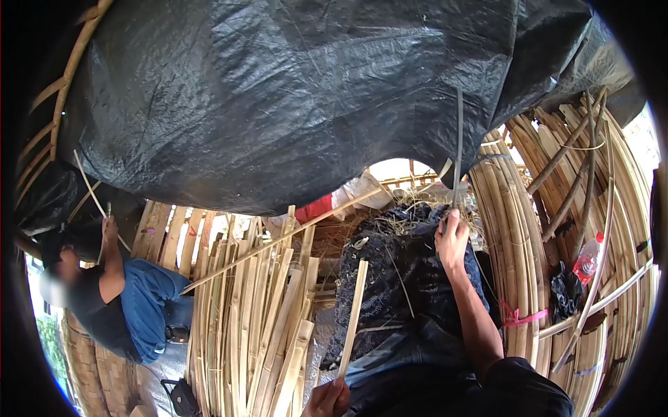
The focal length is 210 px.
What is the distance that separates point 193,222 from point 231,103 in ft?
2.593

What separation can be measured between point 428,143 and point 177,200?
103.8 centimetres

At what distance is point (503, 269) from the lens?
0.451 metres

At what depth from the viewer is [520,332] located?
13.21 inches

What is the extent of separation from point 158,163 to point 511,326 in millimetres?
1190

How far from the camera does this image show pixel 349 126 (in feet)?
1.819

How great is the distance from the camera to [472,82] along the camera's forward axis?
403 millimetres

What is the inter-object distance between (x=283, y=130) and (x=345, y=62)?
235mm

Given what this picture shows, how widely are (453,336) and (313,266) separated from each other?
1.492 ft

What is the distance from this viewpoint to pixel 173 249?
0.755 metres

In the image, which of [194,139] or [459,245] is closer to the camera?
[459,245]

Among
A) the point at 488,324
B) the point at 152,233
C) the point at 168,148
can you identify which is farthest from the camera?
the point at 152,233

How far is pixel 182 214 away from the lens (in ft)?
2.730

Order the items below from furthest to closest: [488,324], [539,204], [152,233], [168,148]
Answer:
[152,233], [539,204], [168,148], [488,324]

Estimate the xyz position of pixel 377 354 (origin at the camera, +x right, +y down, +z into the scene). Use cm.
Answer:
(8.9, 32.4, 41.7)

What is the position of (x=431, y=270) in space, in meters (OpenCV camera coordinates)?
(0.251, 0.153, 0.538)

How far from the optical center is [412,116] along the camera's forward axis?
62.8 centimetres

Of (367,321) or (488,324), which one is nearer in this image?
(488,324)

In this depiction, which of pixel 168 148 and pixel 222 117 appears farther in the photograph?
pixel 168 148

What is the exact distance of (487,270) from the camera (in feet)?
1.656

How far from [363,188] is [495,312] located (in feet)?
2.797

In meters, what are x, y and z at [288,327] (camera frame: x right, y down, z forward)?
(-0.160, 0.348, 0.583)

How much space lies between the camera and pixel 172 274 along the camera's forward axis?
27.49 inches
